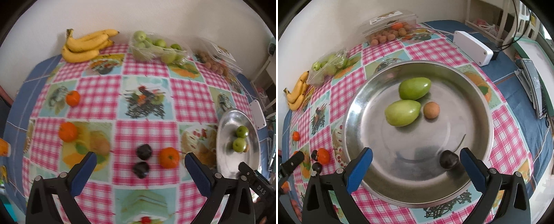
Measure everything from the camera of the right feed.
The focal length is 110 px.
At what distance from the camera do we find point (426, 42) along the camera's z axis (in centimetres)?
23.4

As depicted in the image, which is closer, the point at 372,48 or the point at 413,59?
the point at 413,59

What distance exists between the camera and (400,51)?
23.2 centimetres

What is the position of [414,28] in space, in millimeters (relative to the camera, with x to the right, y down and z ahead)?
(-3, -298, 254)

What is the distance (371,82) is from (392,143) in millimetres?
113

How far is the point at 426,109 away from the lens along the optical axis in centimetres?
15.1

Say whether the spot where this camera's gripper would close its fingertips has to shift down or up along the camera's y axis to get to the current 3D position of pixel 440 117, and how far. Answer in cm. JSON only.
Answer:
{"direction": "up", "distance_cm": 3.7}

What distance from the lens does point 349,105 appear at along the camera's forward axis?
155 mm

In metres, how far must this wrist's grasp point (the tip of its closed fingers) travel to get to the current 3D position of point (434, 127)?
0.05

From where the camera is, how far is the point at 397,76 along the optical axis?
0.18m

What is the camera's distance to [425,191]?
0.12 m

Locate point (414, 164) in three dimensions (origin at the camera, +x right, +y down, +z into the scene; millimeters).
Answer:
(-1, 68, 144)

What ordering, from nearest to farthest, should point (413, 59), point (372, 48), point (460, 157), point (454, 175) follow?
point (460, 157) < point (454, 175) < point (413, 59) < point (372, 48)

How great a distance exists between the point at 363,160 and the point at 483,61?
0.902 ft

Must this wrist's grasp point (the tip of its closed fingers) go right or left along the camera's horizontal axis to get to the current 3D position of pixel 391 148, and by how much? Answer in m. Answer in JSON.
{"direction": "left", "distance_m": 0.039}

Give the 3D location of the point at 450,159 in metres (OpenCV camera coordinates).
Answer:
(0.045, 0.052, 0.123)

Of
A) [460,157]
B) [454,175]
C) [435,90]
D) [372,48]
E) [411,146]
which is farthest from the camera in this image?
[372,48]

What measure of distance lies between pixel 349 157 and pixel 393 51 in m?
0.26

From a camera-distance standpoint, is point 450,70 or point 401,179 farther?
point 450,70

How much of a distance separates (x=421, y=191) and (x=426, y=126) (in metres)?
0.10

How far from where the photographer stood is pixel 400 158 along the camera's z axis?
150 mm

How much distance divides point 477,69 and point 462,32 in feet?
0.35

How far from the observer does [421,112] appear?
0.560ft

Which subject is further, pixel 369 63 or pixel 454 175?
pixel 369 63

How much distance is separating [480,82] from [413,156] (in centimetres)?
18.9

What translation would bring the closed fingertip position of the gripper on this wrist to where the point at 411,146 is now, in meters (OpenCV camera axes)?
(-0.007, 0.005, 0.025)

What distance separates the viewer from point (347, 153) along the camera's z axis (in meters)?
0.13
